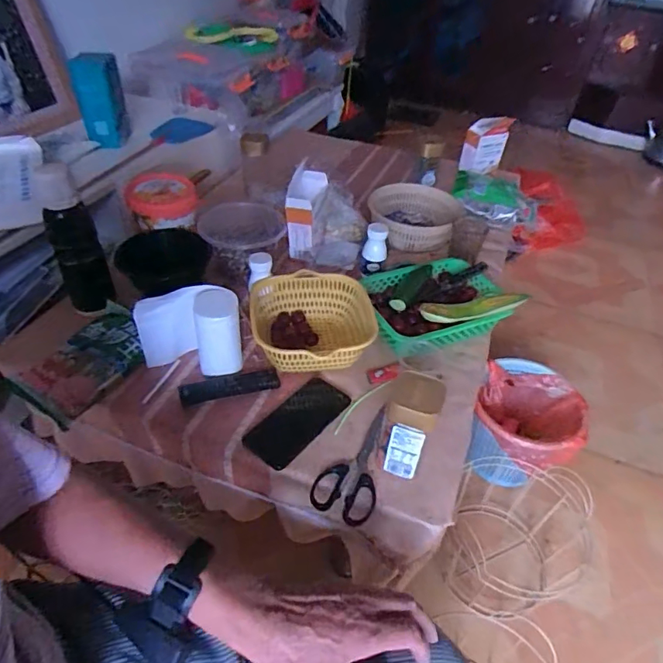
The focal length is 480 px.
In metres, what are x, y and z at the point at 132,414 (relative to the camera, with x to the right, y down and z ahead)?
(-0.307, 0.129, 0.747)

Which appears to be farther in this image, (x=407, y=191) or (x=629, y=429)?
(x=629, y=429)

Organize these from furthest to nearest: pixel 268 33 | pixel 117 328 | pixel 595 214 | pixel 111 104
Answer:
pixel 595 214
pixel 268 33
pixel 111 104
pixel 117 328

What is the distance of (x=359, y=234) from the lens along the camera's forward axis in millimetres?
1089

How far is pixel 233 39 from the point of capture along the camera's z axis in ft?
4.977

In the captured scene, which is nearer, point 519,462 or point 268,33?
point 519,462

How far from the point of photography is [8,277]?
0.928 metres

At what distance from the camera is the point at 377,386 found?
760 millimetres

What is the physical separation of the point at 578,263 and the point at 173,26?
65.24 inches

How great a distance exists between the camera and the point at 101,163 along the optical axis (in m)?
1.096

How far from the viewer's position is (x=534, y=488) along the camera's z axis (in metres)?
1.123

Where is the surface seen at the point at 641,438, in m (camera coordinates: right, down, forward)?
(0.811, 0.280, 1.262)

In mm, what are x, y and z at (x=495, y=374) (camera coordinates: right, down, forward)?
(371, 97, 1093)

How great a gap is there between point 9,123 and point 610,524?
1.600m

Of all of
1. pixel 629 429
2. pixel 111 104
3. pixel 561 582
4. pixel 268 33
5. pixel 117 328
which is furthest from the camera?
pixel 268 33

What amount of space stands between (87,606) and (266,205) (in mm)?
773

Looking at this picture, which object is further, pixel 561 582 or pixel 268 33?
pixel 268 33

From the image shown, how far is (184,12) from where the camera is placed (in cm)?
164.9

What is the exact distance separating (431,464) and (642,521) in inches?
28.74

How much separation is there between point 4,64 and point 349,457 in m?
1.114

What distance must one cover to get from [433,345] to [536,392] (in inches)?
18.15

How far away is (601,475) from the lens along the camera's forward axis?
1.170 meters

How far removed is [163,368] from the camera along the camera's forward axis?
2.492ft
